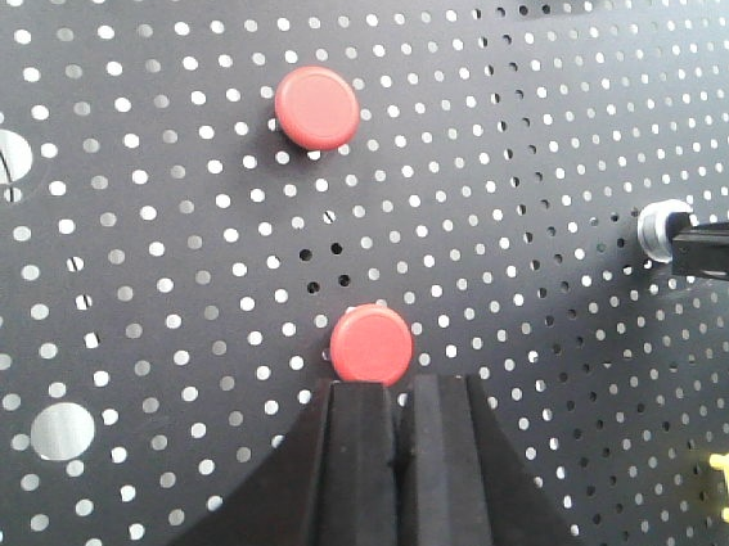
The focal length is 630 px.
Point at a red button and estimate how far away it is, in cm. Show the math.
Pixel: (315, 102)
Opposite edges: (275, 107), (359, 107)
Size in the image = 359 − 275 = 84 px
Actual size ≈ 3.8 cm
Depth = focal length × actual size ÷ size in the image = 630 × 3.8 ÷ 84 = 28.5 cm
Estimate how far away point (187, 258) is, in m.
0.28
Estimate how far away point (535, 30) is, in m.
0.37
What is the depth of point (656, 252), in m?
0.38
